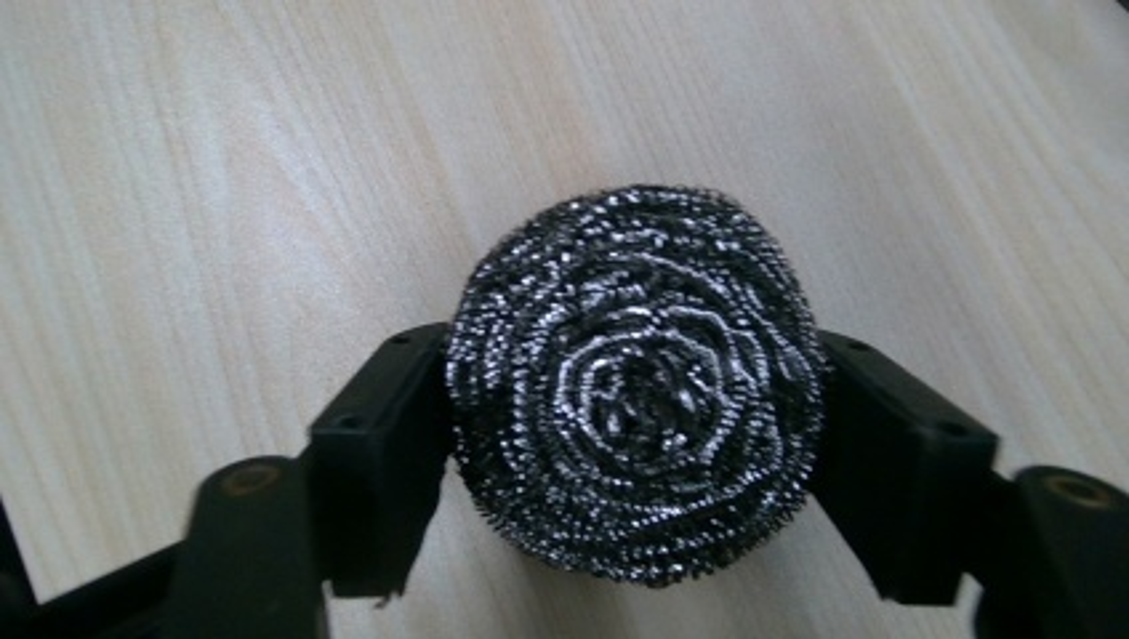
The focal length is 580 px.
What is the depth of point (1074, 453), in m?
0.114
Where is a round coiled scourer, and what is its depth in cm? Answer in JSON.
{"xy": [637, 366], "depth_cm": 7.4}
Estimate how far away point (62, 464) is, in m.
0.116
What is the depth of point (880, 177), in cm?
11.7
